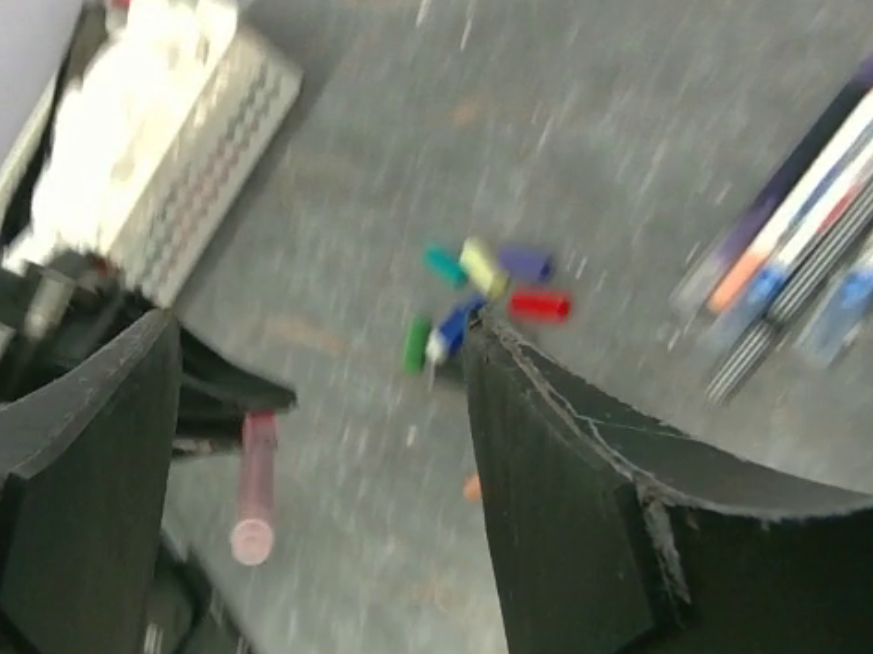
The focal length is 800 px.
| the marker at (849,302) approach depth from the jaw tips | 4 in |
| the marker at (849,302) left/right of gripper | right |
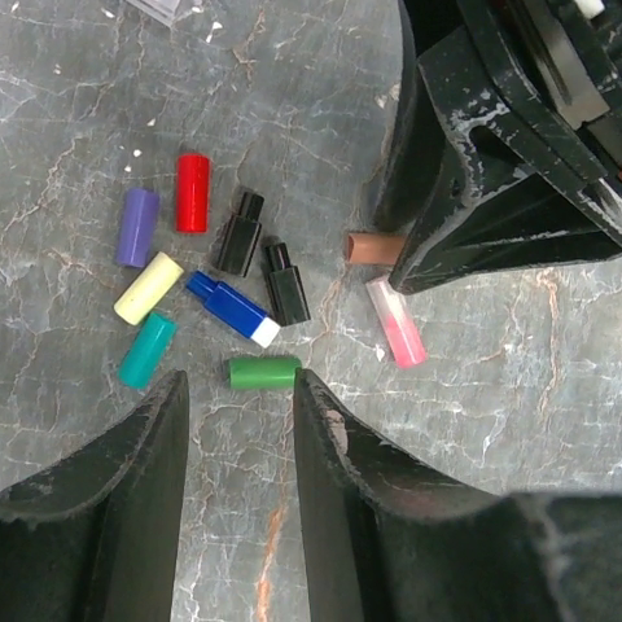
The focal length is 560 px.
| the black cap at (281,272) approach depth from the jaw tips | 3 in |
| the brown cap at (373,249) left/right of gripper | right |
